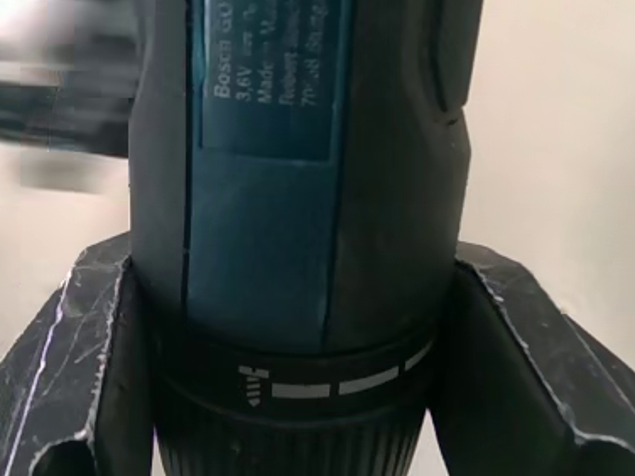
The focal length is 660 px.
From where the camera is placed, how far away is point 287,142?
59 mm

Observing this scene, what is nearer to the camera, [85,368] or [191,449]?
[85,368]

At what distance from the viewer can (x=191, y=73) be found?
0.192 ft

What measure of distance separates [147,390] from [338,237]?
33mm

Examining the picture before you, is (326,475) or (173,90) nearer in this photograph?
(173,90)

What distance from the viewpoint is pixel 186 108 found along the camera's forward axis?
0.197 ft

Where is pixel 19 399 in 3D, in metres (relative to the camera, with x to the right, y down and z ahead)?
(-0.027, 0.015, 0.059)

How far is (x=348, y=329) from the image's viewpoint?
69 millimetres

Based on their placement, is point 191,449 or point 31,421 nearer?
point 31,421

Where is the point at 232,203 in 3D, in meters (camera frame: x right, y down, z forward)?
(-0.008, -0.003, 0.063)

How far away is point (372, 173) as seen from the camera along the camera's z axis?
2.41 inches

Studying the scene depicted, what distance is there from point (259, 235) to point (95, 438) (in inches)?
0.91

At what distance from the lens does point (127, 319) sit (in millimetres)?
70

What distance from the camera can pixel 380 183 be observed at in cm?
6.2

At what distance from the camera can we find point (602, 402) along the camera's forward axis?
0.212 ft

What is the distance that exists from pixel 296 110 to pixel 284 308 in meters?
0.020

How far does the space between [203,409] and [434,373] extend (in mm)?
29

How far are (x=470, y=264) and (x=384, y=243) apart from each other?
0.018 meters

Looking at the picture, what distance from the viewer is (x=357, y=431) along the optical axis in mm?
77

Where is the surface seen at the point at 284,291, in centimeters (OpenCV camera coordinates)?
(-0.3, 0.5, 6.6)
